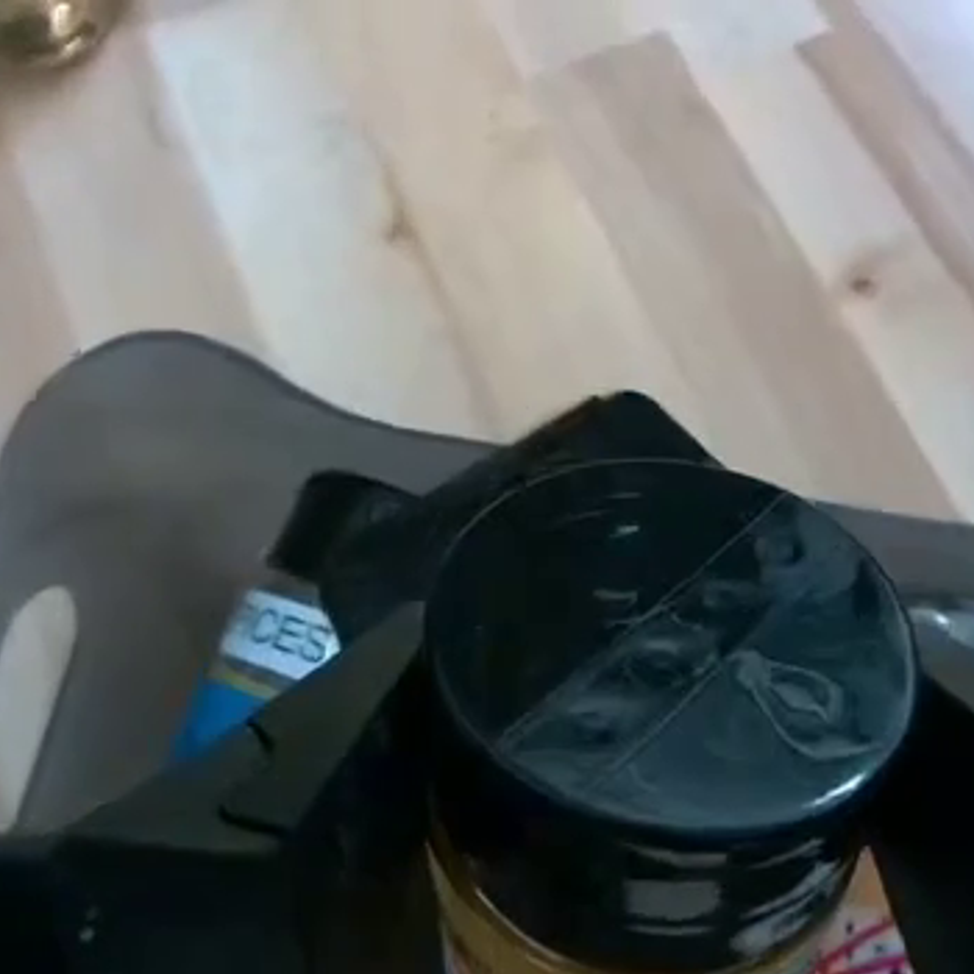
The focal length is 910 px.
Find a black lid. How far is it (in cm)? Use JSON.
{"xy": [672, 638], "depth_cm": 8.3}
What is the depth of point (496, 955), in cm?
8.6
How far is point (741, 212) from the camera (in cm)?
23.8
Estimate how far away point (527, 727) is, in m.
0.076
